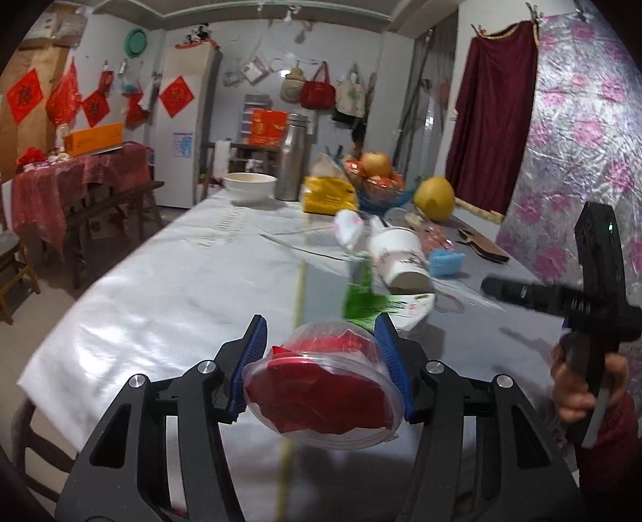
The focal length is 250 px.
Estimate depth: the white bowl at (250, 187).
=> 0.469 meters
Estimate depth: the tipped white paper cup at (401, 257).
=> 0.294 meters
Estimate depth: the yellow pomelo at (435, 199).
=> 0.615 meters
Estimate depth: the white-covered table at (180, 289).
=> 0.221 meters
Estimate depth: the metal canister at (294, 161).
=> 0.548 meters
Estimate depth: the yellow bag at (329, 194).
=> 0.532 meters
